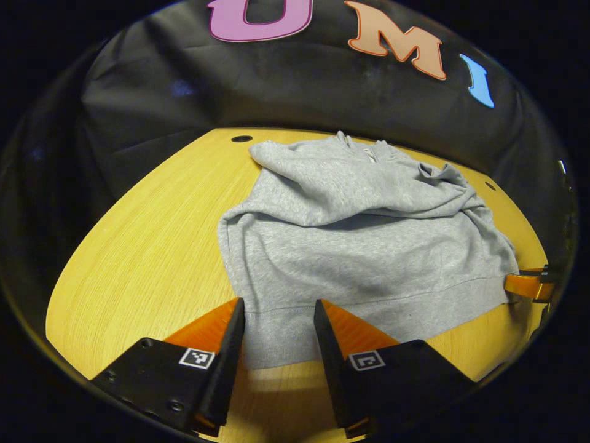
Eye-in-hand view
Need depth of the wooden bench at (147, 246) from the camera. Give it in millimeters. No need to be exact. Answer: 178
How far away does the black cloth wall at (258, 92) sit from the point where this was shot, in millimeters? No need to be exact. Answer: 434
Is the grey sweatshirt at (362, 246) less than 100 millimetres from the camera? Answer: No
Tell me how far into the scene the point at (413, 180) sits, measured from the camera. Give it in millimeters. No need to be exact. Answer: 255
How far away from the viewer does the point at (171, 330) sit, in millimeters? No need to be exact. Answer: 114
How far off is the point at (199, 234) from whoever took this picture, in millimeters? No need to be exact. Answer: 201
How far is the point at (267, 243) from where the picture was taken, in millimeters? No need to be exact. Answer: 187
